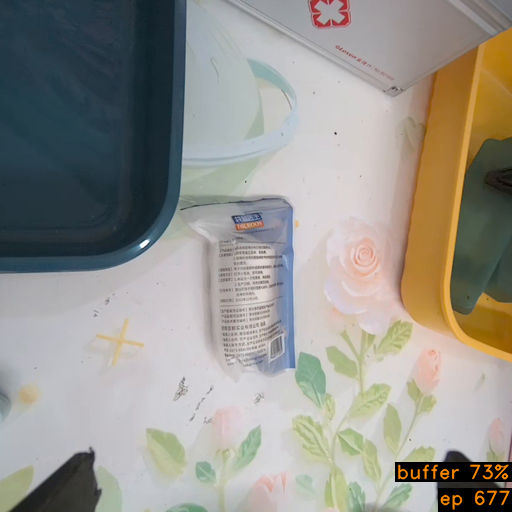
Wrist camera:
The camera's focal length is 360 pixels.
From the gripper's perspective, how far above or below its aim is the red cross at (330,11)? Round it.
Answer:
14 cm up
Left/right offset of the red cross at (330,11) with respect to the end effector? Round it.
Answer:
5 cm right
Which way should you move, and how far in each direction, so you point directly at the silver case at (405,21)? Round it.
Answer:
11 cm right, 13 cm up
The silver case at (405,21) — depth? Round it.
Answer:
Around 29 cm
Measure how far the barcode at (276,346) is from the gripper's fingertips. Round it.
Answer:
Around 20 cm
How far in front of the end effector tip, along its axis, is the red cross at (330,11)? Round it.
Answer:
Around 30 cm
